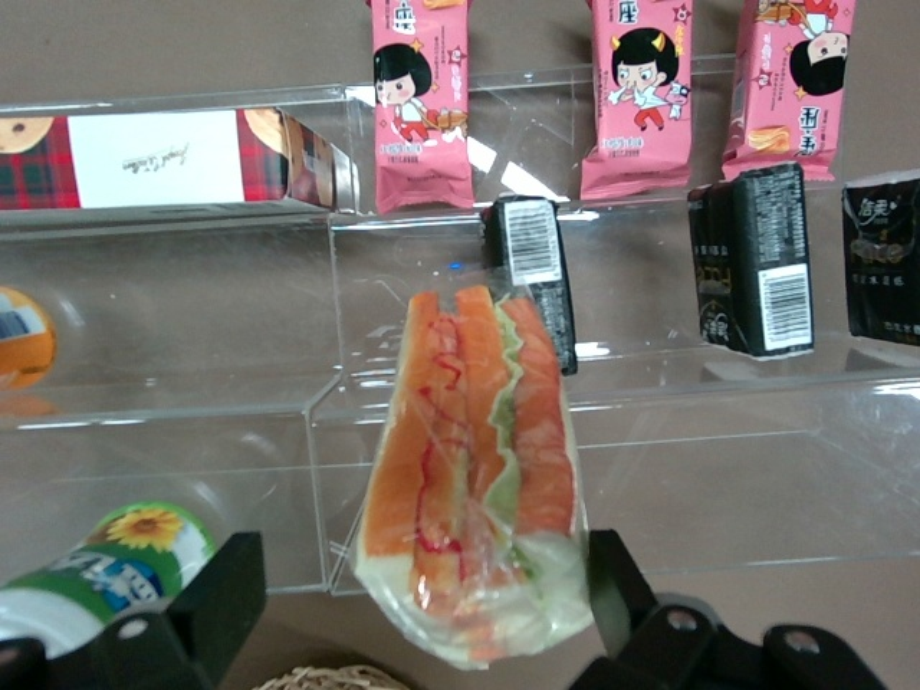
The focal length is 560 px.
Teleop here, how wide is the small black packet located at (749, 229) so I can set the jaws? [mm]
46 mm
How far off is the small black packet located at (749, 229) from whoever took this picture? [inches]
8.4 in
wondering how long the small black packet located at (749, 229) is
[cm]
7.2 cm
